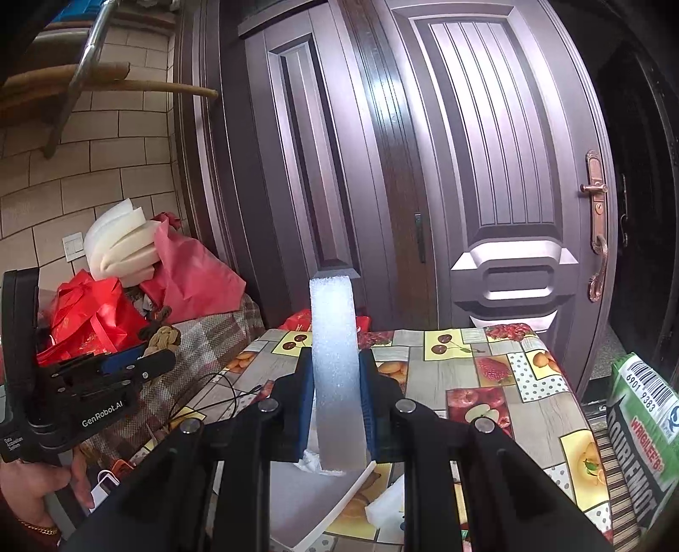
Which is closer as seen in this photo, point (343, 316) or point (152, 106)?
point (343, 316)

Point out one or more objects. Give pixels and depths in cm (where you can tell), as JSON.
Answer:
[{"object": "braided rope toy", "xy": [164, 338]}, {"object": "white board", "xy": [314, 505], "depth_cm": 27.9}, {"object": "green bag", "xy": [641, 442]}, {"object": "table", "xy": [488, 382], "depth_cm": 45.1}, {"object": "brown door", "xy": [488, 170], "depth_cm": 67.9}, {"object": "white foam block", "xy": [335, 374], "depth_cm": 11.6}]

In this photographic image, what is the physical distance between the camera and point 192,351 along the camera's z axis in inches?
26.22

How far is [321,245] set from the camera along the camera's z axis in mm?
987

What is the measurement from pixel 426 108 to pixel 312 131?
413mm

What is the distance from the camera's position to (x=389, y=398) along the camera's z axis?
0.288 feet

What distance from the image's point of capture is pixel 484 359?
0.520 meters

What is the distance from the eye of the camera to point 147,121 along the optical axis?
2.430 ft

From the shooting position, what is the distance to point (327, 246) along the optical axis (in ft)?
3.218

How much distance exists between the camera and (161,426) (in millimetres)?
527

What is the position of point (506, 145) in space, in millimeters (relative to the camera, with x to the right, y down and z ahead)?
(552, -458, 621)

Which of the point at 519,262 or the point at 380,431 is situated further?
the point at 519,262

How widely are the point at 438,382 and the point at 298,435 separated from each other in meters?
0.508

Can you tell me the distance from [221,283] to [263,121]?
2.214 ft

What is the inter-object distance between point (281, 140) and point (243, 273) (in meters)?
0.536

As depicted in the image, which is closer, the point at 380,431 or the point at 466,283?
the point at 380,431

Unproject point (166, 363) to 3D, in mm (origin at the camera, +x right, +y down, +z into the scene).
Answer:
(-140, 62, 176)

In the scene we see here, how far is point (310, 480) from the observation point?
1.066ft
